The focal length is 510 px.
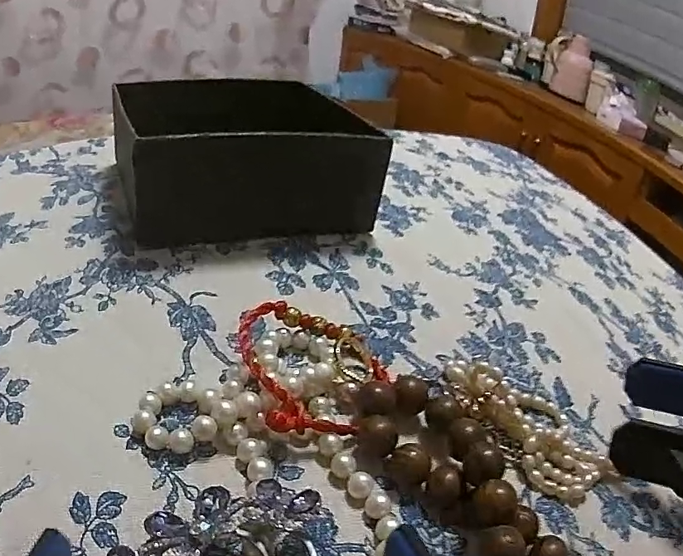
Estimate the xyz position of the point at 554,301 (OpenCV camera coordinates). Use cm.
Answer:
(12.3, 0.7, 27.7)

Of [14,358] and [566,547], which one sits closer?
[566,547]

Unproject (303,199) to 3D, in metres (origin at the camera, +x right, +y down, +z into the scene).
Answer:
(-0.018, -0.040, 0.256)

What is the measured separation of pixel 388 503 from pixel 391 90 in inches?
82.20

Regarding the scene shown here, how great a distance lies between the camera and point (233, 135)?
0.721 ft

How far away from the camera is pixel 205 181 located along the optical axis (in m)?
0.23

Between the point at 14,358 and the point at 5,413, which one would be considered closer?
the point at 5,413

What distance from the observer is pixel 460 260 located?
0.944 ft

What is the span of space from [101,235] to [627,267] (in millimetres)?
367

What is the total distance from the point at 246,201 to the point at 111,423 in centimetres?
13.0

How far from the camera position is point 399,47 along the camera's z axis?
1.96 meters

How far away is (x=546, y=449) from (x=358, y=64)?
2.30m

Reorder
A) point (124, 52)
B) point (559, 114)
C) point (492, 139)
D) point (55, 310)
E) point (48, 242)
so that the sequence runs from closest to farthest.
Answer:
point (55, 310)
point (48, 242)
point (559, 114)
point (492, 139)
point (124, 52)

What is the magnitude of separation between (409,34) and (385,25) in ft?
0.66

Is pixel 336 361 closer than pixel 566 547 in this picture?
No

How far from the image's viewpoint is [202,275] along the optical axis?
0.735ft

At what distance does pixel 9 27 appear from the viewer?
1.50m

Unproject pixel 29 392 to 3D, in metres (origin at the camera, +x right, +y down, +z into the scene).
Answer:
(-0.106, 0.036, 0.148)

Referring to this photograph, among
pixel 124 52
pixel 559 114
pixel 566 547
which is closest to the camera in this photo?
pixel 566 547

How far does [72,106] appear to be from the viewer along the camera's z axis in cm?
181.5

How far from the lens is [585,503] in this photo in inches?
6.38

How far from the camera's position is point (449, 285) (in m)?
0.26

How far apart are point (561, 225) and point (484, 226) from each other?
0.10 meters
